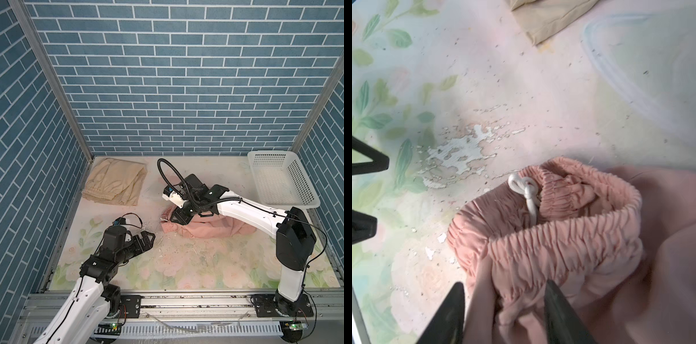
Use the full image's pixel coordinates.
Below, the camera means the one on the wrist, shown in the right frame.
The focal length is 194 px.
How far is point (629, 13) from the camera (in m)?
0.222
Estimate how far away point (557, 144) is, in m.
0.222
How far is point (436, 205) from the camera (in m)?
0.246
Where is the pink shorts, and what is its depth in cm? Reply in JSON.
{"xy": [578, 238], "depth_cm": 12.5}
